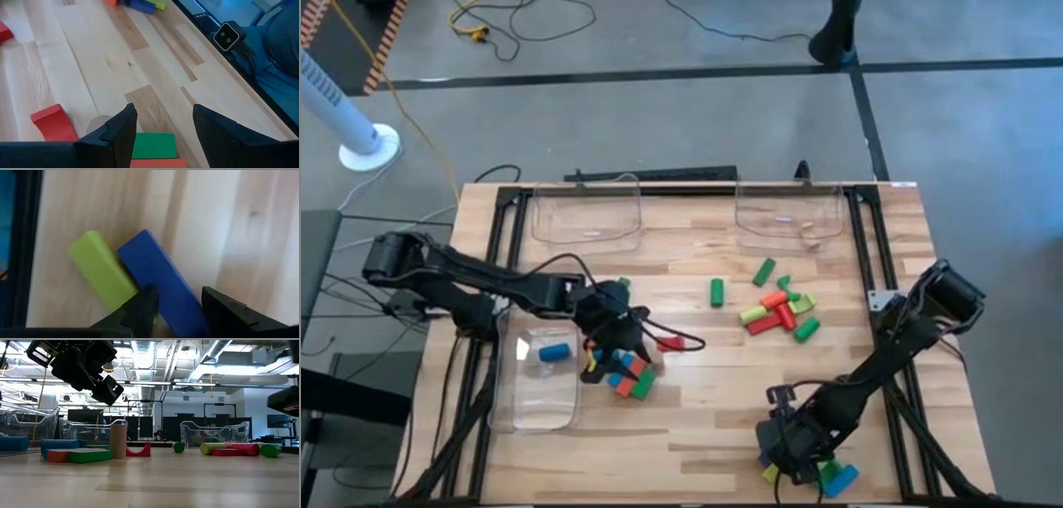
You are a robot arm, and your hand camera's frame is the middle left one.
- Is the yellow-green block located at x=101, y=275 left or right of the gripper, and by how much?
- 0.050 metres left
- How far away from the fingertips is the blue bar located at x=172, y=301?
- ~0.008 metres
